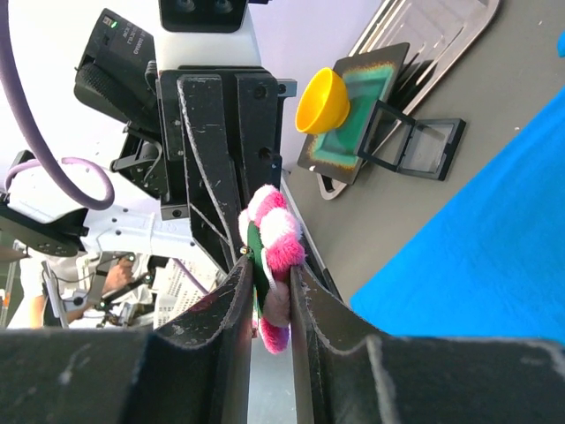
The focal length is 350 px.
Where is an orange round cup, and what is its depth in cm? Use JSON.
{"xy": [322, 112], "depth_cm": 53.5}
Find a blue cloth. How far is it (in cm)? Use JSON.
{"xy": [481, 271], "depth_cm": 30.9}
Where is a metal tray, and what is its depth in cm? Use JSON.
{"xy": [440, 28], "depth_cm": 44.8}
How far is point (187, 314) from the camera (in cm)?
8.5
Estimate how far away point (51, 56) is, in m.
0.62
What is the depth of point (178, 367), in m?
0.04
